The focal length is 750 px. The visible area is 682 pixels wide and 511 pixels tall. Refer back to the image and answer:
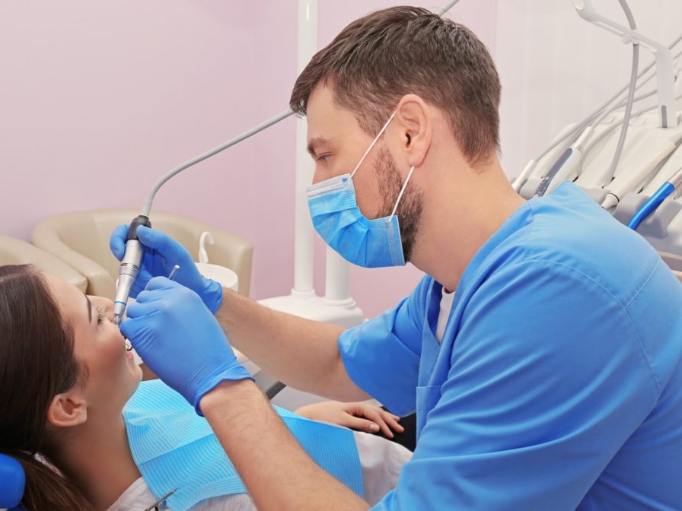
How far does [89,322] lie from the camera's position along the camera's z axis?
1181 millimetres

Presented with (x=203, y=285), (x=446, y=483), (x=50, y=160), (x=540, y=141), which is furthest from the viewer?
(x=50, y=160)

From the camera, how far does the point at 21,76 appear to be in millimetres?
2804

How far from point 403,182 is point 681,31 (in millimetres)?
1345

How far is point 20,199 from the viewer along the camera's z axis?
2.88 meters

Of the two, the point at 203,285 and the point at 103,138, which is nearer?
the point at 203,285

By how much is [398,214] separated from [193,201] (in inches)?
96.2

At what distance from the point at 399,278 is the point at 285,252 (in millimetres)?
776

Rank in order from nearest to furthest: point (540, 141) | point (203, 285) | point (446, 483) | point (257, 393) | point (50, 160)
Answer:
point (446, 483)
point (257, 393)
point (203, 285)
point (540, 141)
point (50, 160)

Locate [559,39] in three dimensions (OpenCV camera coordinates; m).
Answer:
(0.68, -0.67, 2.35)

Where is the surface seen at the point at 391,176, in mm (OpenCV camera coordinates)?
(76, -119, 1130)

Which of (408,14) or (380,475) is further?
(380,475)

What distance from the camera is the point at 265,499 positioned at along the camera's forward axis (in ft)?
3.11

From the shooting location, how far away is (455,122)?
3.65 feet

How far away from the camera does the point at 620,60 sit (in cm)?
220

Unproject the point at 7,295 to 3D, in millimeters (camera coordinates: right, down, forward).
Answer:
(-496, 59, 1099)

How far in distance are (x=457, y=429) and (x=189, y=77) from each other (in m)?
2.75

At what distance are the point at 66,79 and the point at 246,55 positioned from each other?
91cm

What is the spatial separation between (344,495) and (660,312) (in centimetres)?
45

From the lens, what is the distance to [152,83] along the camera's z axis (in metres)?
3.20

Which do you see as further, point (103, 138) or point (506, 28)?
point (103, 138)

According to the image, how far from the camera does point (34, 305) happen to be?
111 centimetres

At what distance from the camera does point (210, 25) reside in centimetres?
335
